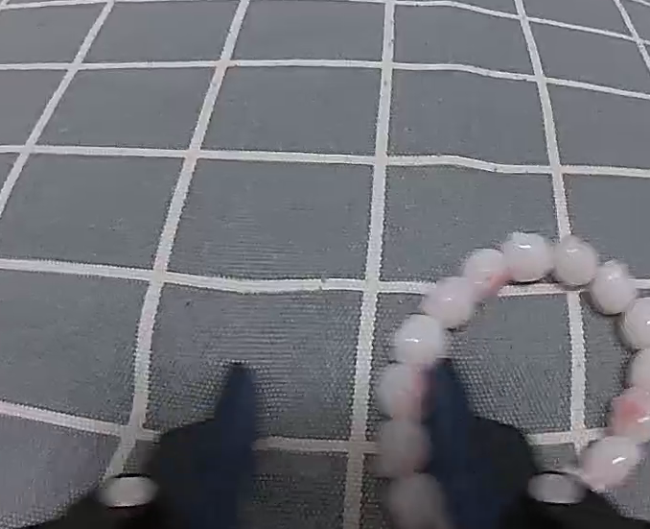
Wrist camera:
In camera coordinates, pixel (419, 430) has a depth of 4.4 inches.
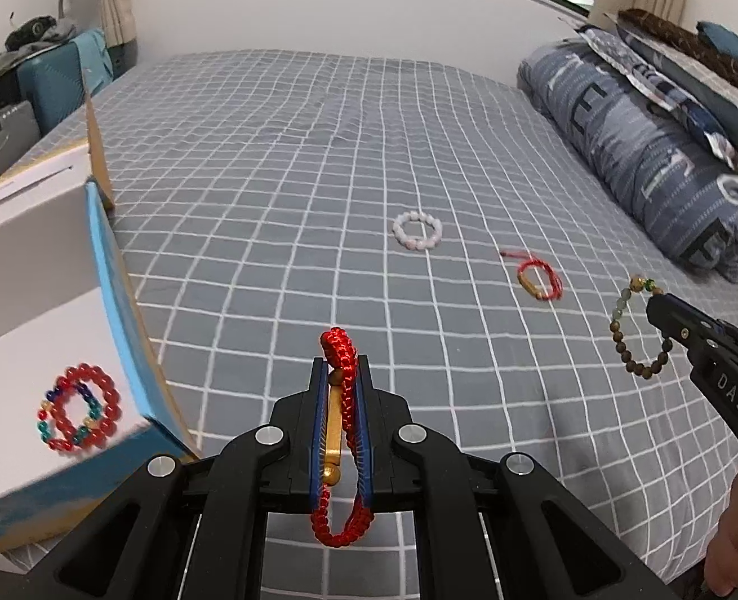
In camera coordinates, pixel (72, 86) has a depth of 23.9 inches.
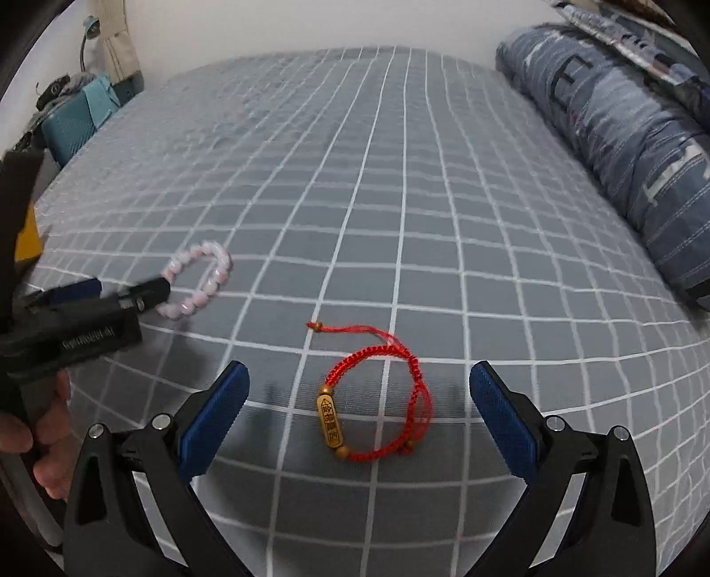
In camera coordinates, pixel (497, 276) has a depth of 7.8 inches.
